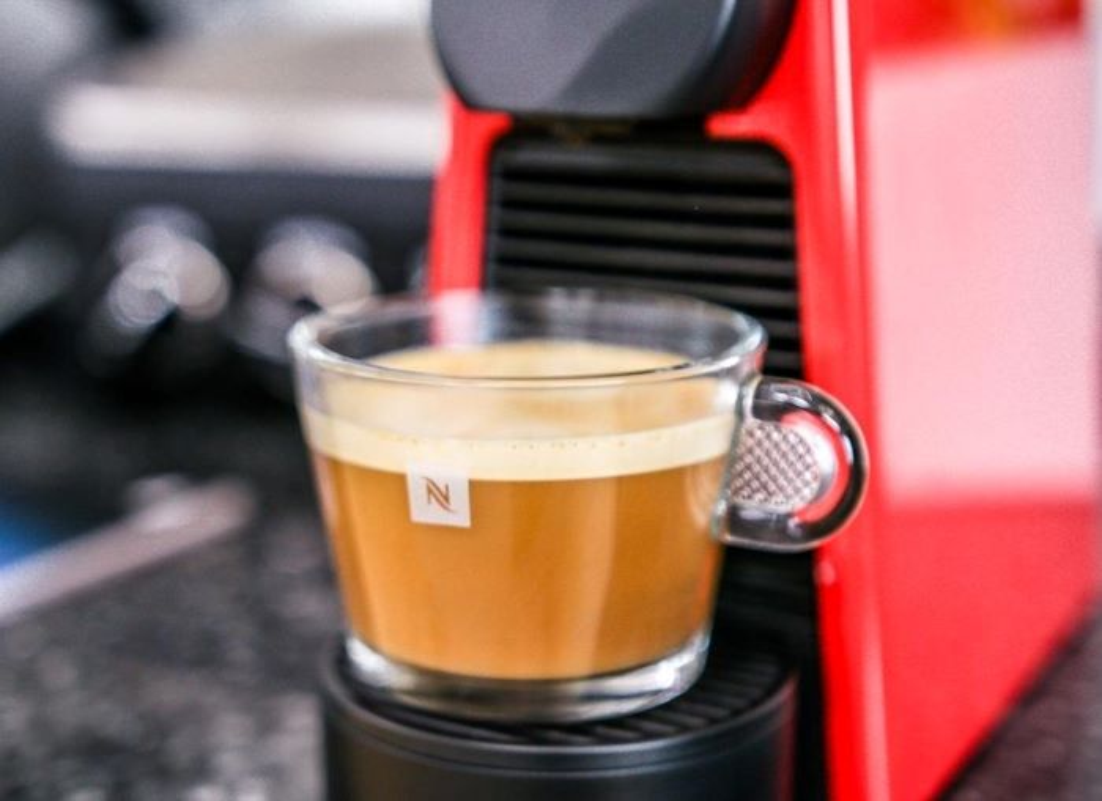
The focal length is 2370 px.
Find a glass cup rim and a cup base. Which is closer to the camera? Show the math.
Glass cup rim: pixel (424, 302), depth ≈ 47.5 cm
Cup base: pixel (531, 693), depth ≈ 42.6 cm
Comparison: 42.6 < 47.5
Closer to the camera: cup base
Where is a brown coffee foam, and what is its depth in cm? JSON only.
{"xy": [523, 416], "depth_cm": 42.1}
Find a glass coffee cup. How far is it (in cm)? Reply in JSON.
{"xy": [554, 488], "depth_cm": 41.3}
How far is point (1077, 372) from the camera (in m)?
0.562
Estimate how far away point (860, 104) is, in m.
0.436
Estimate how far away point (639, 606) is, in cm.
42.9
